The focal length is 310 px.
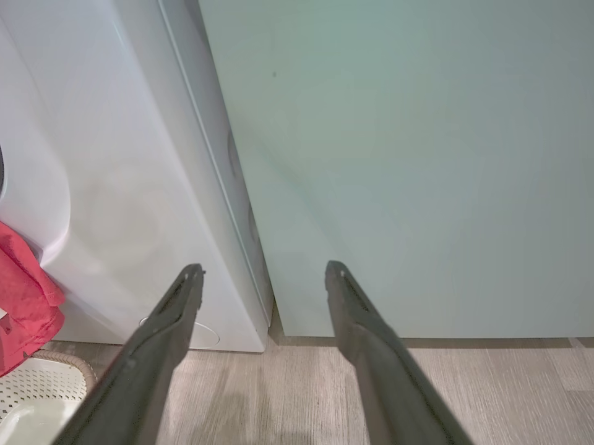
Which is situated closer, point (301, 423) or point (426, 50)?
point (426, 50)

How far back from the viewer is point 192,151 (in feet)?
0.668

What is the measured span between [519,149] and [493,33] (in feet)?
0.253

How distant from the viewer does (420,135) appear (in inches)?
7.43

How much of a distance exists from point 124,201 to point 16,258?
184 millimetres

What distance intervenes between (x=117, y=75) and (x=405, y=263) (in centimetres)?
25.9

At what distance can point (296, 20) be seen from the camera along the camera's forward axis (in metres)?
0.143

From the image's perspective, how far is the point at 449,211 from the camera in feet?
0.766

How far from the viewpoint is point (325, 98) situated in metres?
0.172

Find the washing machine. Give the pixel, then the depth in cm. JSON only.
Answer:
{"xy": [114, 185], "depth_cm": 21.0}

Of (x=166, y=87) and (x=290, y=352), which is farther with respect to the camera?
(x=290, y=352)

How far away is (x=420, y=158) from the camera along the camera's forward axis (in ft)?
0.657

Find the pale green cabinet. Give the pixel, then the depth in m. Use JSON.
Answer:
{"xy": [422, 154], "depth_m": 0.198}

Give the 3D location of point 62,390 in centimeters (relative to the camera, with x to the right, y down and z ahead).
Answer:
(-34.6, 25.1, 39.8)

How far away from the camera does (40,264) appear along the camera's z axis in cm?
29.7

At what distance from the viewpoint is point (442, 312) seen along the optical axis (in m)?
0.341

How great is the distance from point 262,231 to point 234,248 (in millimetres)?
53

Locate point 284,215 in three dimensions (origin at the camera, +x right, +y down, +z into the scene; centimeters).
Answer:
(-1.0, -0.5, 23.7)

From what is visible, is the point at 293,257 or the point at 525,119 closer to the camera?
the point at 525,119
